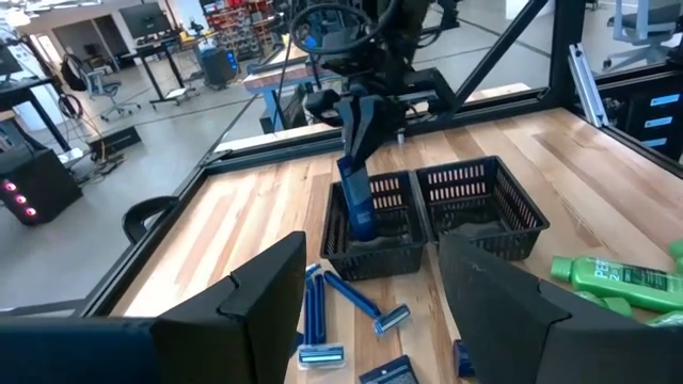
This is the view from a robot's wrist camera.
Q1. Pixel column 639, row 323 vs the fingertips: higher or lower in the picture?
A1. lower

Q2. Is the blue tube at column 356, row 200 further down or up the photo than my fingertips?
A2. up

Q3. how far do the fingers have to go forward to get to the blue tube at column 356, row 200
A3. about 25.9 centimeters

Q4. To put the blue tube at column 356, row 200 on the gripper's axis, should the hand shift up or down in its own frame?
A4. down

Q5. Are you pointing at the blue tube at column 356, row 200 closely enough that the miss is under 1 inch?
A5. nope

